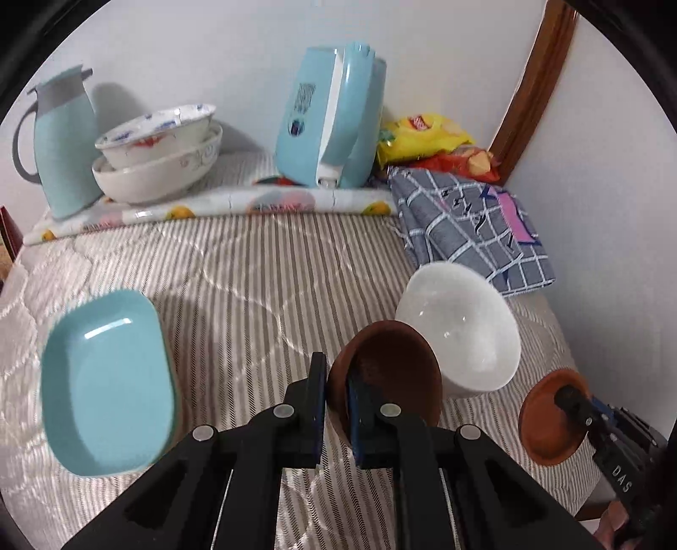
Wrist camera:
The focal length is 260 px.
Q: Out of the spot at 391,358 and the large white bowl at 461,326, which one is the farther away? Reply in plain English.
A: The large white bowl at 461,326 is further.
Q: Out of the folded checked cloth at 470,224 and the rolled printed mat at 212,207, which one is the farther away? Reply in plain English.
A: The folded checked cloth is further.
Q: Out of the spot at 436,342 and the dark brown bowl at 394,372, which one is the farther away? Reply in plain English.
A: The spot at 436,342 is further.
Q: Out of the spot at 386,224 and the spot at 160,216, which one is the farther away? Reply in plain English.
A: The spot at 386,224 is further.
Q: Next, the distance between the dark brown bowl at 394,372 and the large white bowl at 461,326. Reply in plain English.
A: That's roughly 14.0 cm.
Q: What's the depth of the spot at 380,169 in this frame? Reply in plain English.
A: 37.8 cm from the camera.
